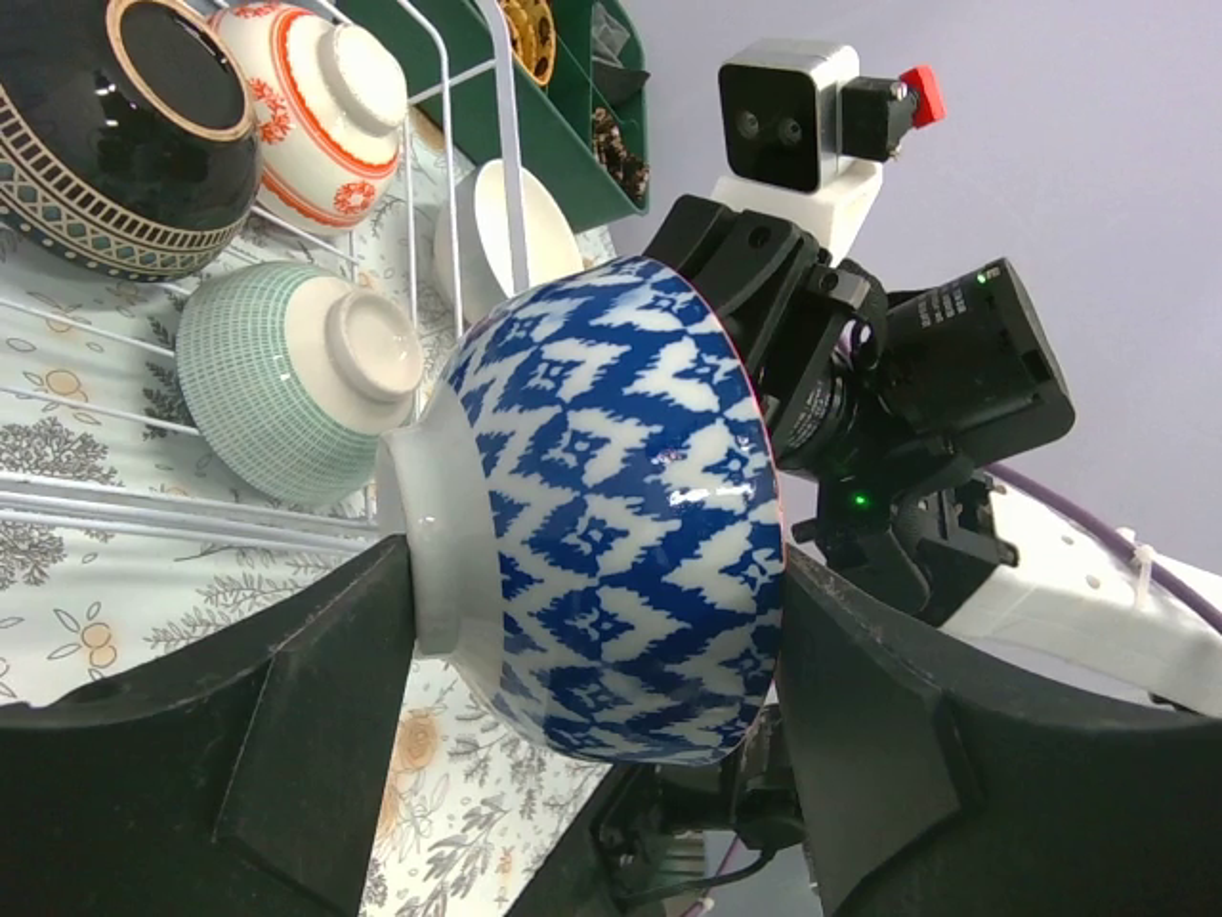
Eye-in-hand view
What's the minimum gripper opening that fits around the blue-patterned bowl at column 579, row 488? Use m. Digits only. Answer: 0.067
How long is the blue-patterned bowl at column 579, row 488, measured along its longest visible side? Use m. Digits only. Answer: 0.094
Work out whether the green-rimmed bowl at column 298, row 363 or the blue-patterned bowl at column 579, row 488 is the more distant one. Answer: green-rimmed bowl
